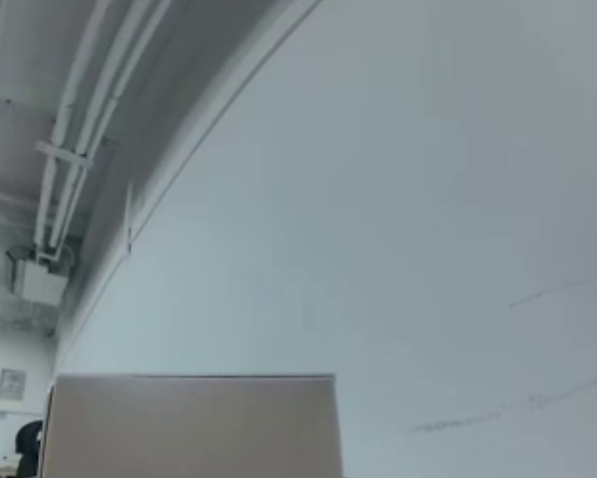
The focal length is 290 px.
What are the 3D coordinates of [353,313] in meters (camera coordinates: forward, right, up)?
(0.477, 0.091, -0.114)

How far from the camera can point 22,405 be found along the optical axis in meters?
2.83

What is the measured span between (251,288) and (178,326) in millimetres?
361

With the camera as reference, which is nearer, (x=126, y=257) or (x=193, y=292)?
(x=193, y=292)

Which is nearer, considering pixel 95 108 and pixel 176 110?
pixel 95 108

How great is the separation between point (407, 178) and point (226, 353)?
515 mm

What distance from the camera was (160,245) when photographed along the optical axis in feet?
3.79

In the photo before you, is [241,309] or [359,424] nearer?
[359,424]

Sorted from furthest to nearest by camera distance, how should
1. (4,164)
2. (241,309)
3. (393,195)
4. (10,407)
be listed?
(10,407) > (4,164) > (241,309) > (393,195)

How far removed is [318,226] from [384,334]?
0.25 meters

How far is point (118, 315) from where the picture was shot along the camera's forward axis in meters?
1.36

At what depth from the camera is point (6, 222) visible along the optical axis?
2.19m

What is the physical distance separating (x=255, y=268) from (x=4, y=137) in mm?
2921

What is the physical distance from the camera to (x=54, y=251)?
2.20 metres

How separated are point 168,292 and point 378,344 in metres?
0.80

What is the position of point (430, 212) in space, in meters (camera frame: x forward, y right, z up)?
(0.459, 0.193, 0.043)

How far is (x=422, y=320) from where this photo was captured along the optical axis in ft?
1.33

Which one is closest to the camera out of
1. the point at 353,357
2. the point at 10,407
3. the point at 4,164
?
the point at 353,357

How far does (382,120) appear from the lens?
1.901ft

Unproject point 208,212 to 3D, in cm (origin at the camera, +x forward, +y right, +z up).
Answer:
(93.3, -27.8, 9.2)

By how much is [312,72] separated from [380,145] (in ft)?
1.15

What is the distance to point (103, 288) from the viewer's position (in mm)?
1757

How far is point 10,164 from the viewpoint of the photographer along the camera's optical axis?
2.02m
